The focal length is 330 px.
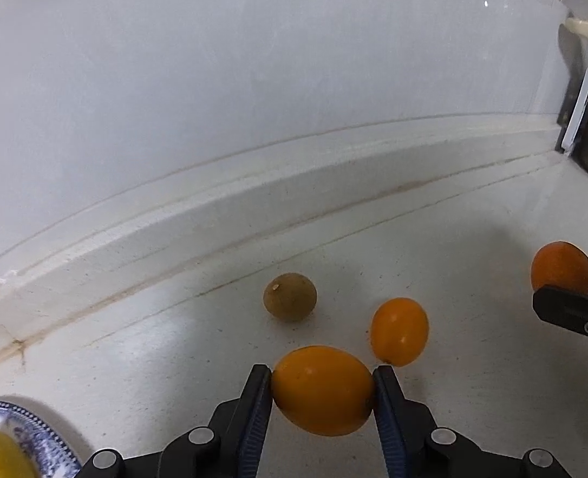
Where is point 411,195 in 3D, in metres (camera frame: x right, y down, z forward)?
(0.101, -0.040, 0.276)

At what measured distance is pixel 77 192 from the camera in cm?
16.3

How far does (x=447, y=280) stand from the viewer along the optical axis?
0.202 metres

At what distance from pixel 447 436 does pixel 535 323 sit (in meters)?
0.164

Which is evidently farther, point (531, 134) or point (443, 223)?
point (531, 134)

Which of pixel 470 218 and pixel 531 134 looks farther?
pixel 531 134

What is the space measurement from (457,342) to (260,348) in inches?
4.38

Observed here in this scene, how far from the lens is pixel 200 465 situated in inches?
2.42

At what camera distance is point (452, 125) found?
0.282 m

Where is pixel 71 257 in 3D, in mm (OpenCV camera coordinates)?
(-135, 6, 169)

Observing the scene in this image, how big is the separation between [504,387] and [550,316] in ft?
0.160

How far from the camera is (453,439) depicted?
5.9cm

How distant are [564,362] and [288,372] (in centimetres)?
17.8

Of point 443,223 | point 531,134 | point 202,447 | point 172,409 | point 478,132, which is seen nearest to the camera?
point 202,447

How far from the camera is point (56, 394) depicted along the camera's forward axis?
0.143m

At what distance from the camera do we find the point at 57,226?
0.165 metres

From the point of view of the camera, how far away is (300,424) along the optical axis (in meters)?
0.097

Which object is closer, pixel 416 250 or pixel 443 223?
pixel 416 250

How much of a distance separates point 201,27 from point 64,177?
0.109 m

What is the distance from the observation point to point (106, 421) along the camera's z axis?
134 mm

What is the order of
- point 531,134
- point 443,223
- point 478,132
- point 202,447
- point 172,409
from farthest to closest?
point 531,134 → point 478,132 → point 443,223 → point 172,409 → point 202,447

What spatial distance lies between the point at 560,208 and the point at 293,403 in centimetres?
35.4

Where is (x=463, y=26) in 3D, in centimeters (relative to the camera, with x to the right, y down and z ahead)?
(13.7, -19.1, 21.7)
